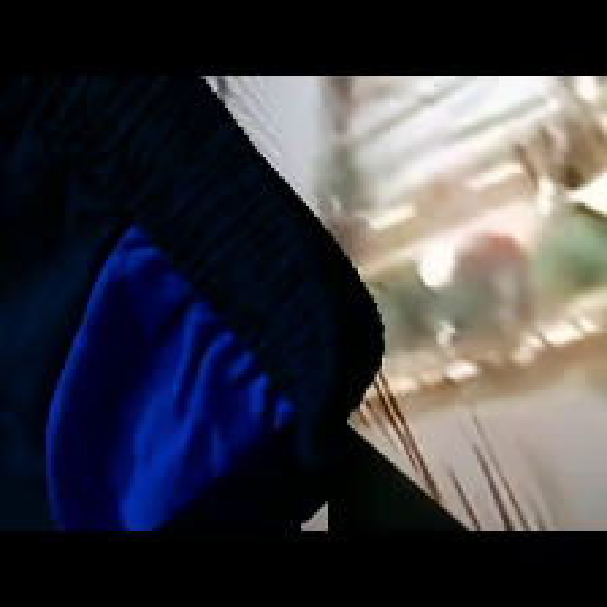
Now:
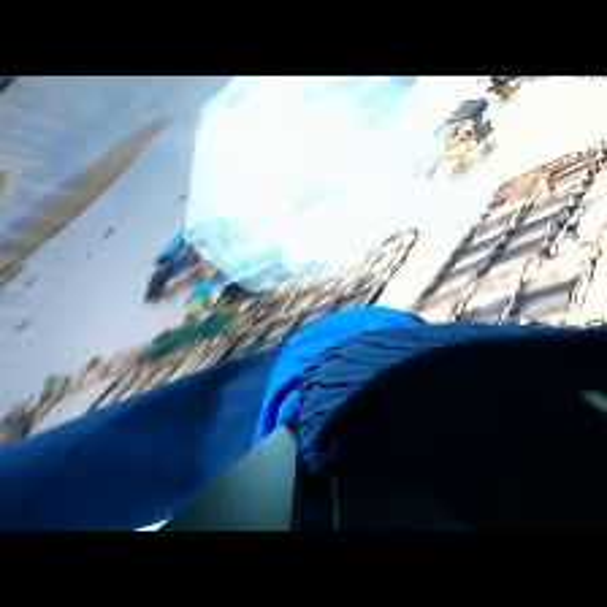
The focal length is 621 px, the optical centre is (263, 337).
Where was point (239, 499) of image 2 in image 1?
on the gripper
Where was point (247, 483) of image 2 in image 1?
on the gripper
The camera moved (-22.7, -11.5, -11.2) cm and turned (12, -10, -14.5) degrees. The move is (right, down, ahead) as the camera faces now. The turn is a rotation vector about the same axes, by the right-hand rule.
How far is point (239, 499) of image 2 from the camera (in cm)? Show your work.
Same point in image 1: it moves with the camera, so can't triangulate
Estimated depth ≈ 11.4 cm
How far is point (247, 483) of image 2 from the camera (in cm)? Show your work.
Same point in image 1: it moves with the camera, so can't triangulate
Estimated depth ≈ 12.1 cm
